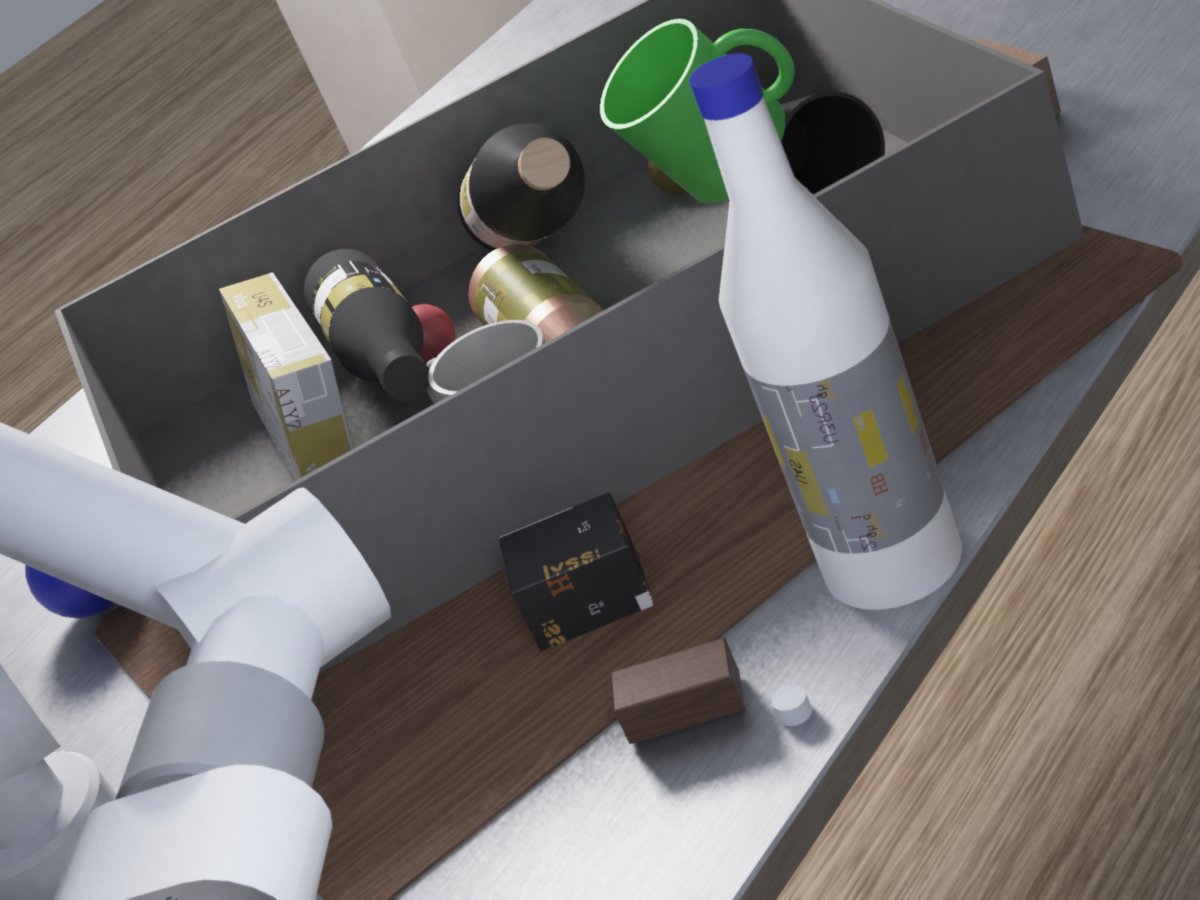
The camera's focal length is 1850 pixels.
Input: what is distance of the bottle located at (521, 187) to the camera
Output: 116.4 cm
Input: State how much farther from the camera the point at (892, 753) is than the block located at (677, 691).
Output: 124.9 cm
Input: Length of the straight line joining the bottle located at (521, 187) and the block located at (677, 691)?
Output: 37.8 cm
